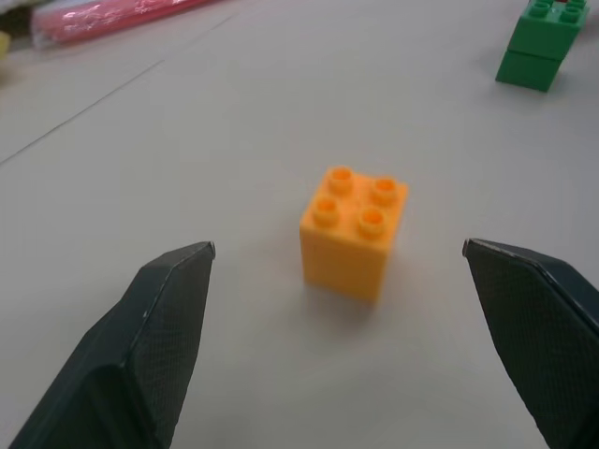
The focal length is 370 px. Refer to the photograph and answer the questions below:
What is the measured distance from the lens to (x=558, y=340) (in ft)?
0.212

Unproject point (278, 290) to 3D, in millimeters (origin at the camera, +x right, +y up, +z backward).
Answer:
(-8, -24, -140)

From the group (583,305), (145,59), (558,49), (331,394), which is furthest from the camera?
(145,59)

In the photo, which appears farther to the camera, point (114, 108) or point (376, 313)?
point (114, 108)

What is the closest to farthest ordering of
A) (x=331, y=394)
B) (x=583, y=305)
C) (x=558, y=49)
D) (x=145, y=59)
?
(x=583, y=305), (x=331, y=394), (x=558, y=49), (x=145, y=59)

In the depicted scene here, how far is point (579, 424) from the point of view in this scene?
0.202 ft

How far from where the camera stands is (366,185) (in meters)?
0.134

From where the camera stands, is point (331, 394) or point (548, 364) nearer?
point (548, 364)

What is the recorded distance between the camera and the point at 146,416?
6.0 cm

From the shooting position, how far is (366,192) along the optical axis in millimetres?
132

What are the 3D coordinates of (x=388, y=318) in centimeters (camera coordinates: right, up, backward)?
(3.1, -3.2, -12.9)

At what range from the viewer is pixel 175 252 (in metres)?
0.089

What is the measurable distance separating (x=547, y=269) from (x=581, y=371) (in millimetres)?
19

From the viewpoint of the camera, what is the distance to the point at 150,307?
63 mm

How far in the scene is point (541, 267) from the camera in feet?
0.238

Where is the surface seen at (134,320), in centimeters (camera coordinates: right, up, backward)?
(-2.8, -1.6, -6.1)

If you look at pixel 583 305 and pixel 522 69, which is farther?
pixel 522 69

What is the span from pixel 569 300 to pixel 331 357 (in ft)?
0.242

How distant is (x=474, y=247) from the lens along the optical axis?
0.097 metres

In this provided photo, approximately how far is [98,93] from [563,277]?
0.292 meters

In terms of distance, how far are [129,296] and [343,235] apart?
7.1 centimetres

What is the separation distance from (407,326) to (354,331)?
1.8 centimetres

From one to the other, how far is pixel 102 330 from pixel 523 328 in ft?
0.259
